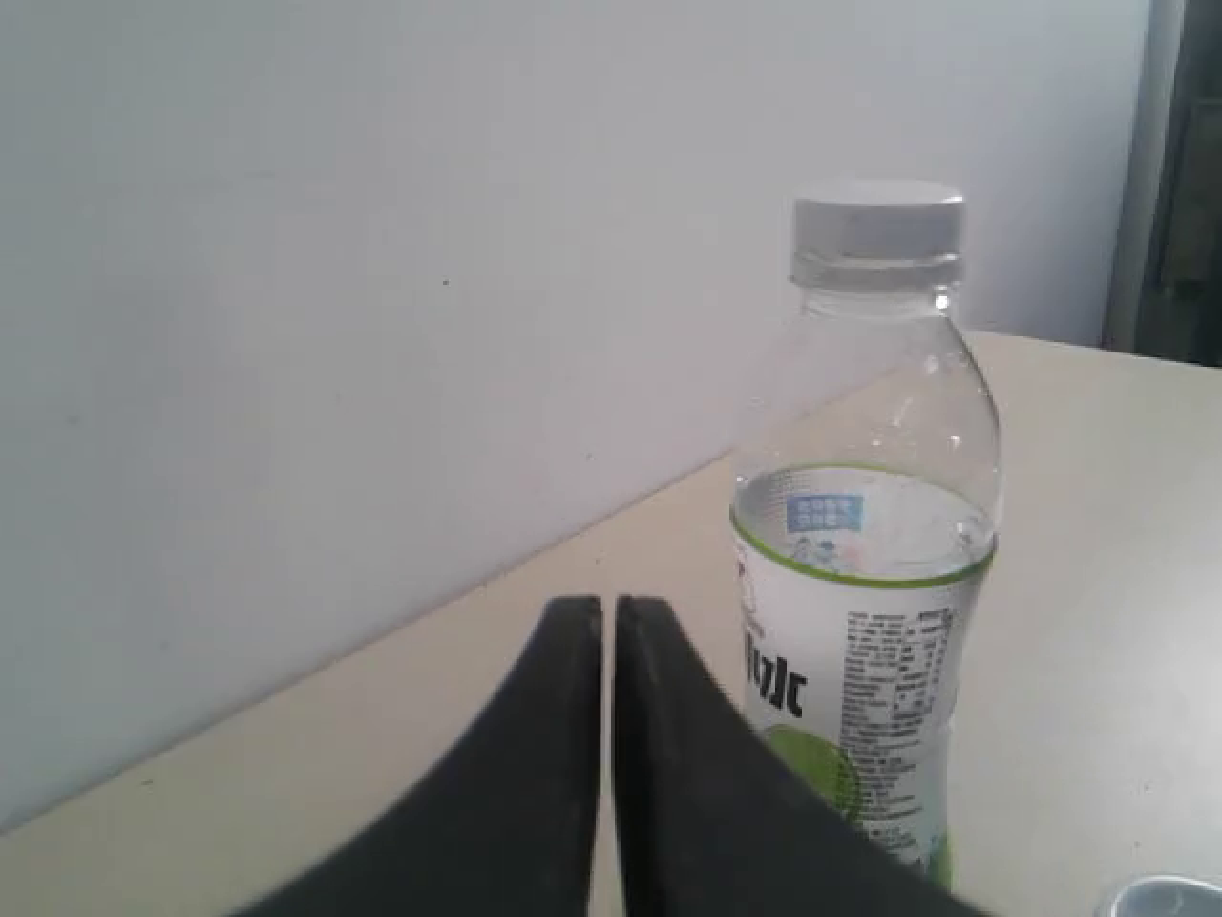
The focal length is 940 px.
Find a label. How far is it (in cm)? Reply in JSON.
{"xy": [850, 660], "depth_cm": 24.2}
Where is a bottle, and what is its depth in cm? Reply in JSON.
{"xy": [867, 482], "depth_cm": 23.4}
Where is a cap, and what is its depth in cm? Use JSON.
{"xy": [863, 234], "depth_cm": 21.9}
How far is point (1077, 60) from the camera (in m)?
1.006
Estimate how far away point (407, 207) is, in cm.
41.5
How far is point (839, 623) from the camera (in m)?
0.239
